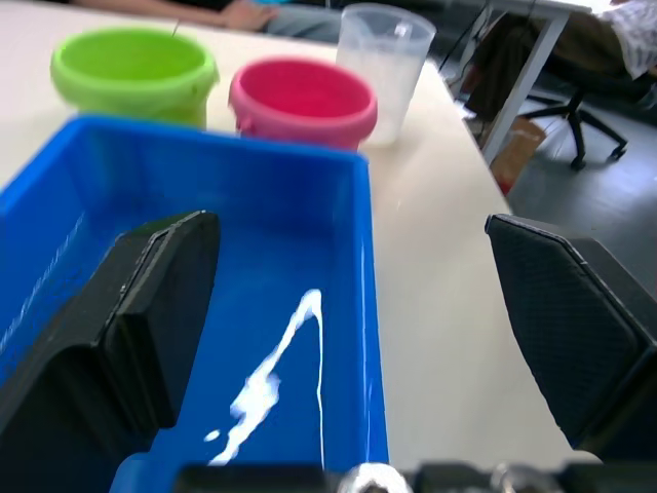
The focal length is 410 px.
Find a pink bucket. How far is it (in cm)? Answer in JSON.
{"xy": [295, 100], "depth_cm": 37.6}
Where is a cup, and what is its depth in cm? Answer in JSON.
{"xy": [384, 41], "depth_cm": 38.2}
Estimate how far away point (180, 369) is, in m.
0.071
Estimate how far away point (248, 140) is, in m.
0.278
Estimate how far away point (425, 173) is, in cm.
43.7
